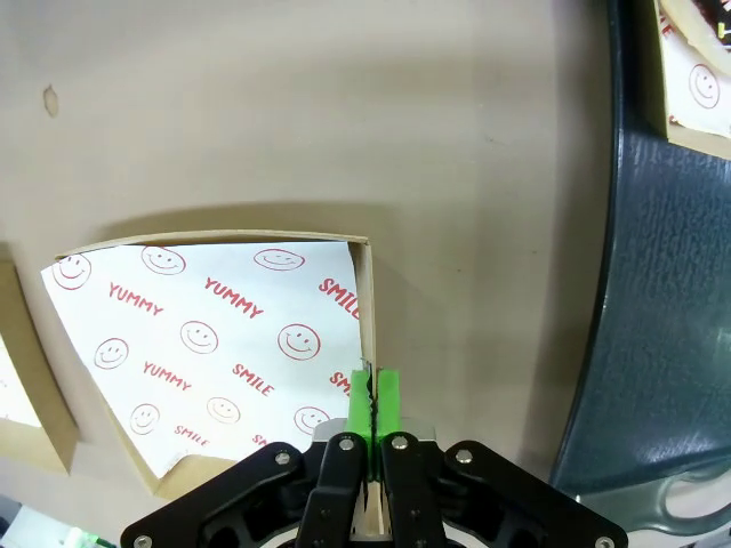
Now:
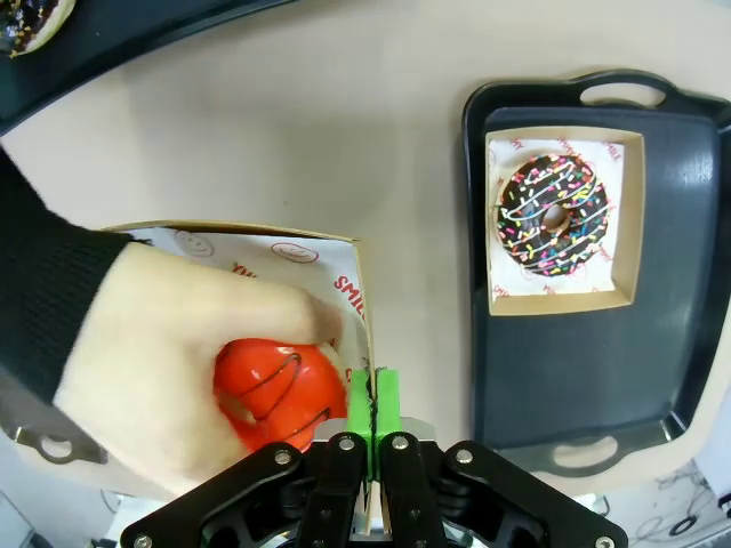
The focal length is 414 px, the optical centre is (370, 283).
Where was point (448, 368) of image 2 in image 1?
[519, 313]
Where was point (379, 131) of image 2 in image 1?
out of view
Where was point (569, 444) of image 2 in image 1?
[689, 479]
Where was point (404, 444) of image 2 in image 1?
on the gripper
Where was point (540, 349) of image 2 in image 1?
[703, 285]
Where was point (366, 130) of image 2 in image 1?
out of view
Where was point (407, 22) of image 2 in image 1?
out of view
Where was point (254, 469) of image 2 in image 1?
on the gripper
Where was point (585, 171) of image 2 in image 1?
out of view
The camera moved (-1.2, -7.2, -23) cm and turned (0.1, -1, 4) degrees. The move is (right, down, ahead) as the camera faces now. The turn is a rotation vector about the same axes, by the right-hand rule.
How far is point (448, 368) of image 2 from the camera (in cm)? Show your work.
Match in image 1: (519, 313)
Lens distortion: small
Corrected for the turn = (519, 313) rotated by (-0.1, 1, -4) degrees = (529, 303)
Parallax in x = 529 - 448 = 81 px
Pixels from centre = 529 - 370 = 159 px
Depth = (focal length × move right - pixels from centre × move ahead) / parallax = (414 × (-1.2) - 159 × (-23)) / 81 = (-496.8 - (-3657)) / 81 = 3160.2 / 81 = 39.0 cm
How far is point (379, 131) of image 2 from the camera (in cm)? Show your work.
Match in image 1: out of view, so can't triangulate
Depth by eye ≈ 30.5 cm
